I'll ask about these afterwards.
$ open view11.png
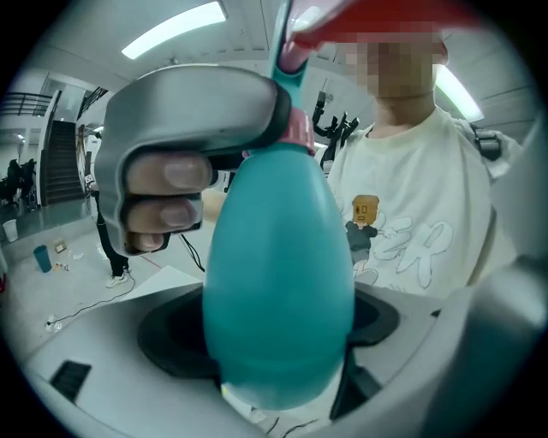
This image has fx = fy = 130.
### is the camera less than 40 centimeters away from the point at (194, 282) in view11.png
No.

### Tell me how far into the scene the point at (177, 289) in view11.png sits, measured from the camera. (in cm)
8.9

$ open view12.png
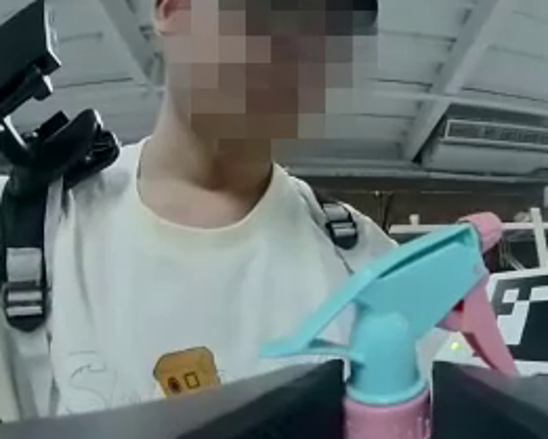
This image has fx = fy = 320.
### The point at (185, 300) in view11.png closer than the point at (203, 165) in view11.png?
Yes.

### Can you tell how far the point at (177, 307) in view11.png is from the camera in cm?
8.2

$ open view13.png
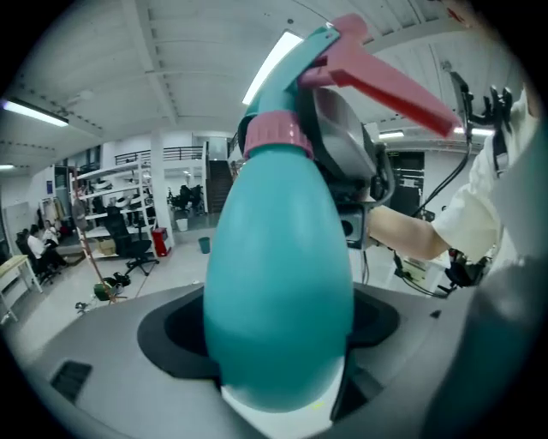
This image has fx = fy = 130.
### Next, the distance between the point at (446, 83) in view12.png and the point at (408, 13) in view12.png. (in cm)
61.8

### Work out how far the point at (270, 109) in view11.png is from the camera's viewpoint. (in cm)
11.4

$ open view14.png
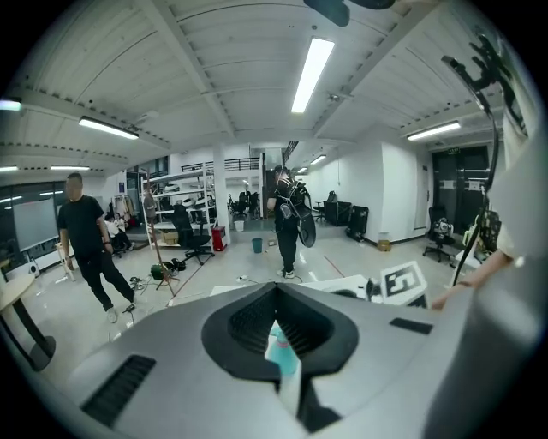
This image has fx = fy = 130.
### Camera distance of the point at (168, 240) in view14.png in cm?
286.3

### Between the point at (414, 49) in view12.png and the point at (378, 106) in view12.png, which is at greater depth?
point at (378, 106) in view12.png

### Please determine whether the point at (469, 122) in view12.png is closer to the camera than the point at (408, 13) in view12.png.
No.

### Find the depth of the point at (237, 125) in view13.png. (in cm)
277.5

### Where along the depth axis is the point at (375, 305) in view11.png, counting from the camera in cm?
8.9

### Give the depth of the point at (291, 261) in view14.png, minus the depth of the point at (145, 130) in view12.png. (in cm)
-131.6

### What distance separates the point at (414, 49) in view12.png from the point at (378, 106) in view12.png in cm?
72.5

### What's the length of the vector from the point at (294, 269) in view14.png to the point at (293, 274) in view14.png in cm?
18.5

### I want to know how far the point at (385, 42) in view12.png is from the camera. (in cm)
186.0

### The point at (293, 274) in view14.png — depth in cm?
200.0

